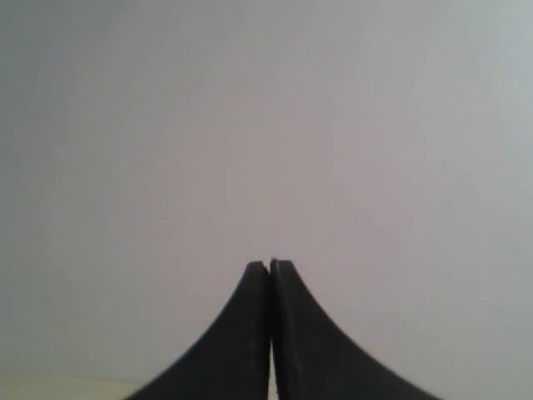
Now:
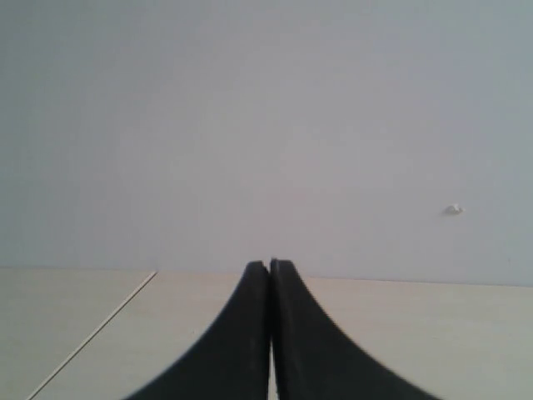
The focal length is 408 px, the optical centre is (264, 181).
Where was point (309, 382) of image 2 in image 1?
on the gripper
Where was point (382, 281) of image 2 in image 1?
hidden
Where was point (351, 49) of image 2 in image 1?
[210, 158]
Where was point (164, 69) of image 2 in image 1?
[11, 134]
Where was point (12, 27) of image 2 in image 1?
out of view
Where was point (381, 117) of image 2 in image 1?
[228, 224]
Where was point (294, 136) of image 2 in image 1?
[142, 227]
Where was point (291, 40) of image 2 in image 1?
[156, 137]
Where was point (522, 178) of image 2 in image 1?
[335, 296]
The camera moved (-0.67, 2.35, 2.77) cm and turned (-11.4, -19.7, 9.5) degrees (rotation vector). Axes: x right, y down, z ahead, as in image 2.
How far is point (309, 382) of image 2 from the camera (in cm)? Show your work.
Match in image 1: it moves with the camera, so can't triangulate
Estimated depth: about 6.2 cm
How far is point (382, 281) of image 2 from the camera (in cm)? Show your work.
Match in image 1: hidden, so can't triangulate
Estimated depth: about 69.0 cm
